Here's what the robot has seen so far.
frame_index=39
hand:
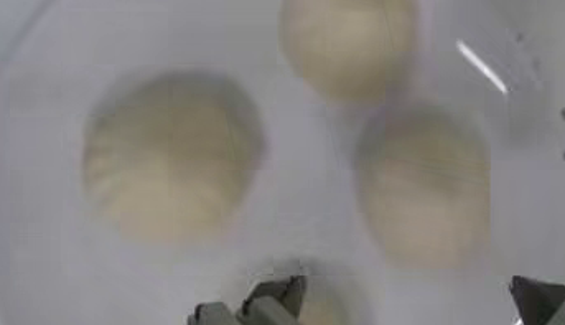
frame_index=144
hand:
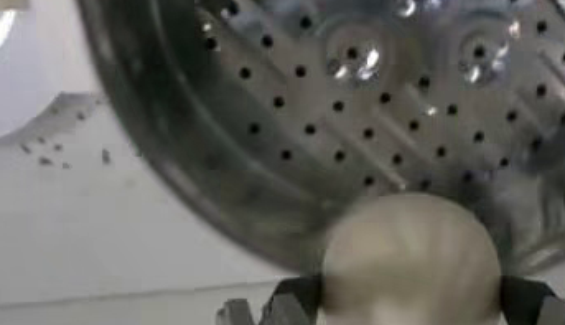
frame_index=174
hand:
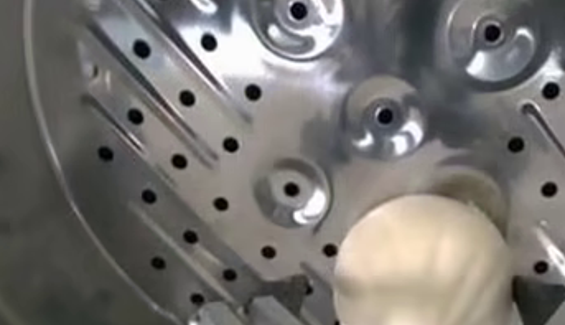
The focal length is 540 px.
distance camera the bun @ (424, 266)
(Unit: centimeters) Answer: 22.0 centimetres
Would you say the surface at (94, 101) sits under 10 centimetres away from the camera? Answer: No
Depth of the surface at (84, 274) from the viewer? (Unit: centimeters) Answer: 24.9 centimetres
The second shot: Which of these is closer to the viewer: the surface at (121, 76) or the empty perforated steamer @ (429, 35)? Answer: The surface at (121, 76)
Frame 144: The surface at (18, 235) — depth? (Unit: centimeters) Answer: 57.2 centimetres
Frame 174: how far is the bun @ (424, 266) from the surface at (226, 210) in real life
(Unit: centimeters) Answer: 8.8 centimetres
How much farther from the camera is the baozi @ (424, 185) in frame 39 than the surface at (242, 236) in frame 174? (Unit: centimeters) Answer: 6.9 centimetres
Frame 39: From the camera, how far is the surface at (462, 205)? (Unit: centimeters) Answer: 31.3 centimetres
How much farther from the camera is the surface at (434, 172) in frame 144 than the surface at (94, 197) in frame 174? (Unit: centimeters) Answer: 7.4 centimetres
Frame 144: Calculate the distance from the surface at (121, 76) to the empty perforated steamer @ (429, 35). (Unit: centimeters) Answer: 15.9 centimetres
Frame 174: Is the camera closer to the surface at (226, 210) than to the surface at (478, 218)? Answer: No
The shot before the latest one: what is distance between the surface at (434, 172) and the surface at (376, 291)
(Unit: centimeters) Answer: 12.6 centimetres
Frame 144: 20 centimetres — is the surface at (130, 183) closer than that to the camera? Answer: No
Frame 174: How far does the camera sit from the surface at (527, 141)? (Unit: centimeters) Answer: 20.1 centimetres
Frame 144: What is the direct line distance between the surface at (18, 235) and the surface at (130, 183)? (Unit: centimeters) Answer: 12.9 centimetres
